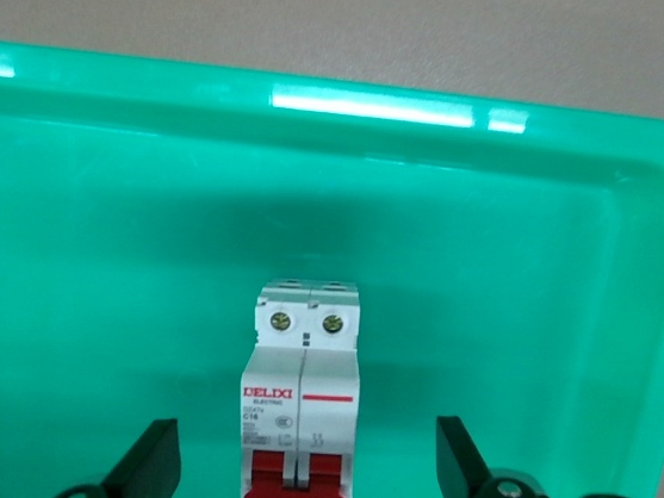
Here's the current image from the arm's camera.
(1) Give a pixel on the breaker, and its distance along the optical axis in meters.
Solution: 302,403, 0.143m
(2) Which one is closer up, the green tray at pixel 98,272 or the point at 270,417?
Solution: The point at 270,417.
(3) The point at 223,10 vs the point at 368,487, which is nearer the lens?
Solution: The point at 223,10.
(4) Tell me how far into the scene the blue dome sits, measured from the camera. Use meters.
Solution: This photo doesn't show any blue dome.
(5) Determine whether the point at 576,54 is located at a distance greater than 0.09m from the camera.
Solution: Yes.
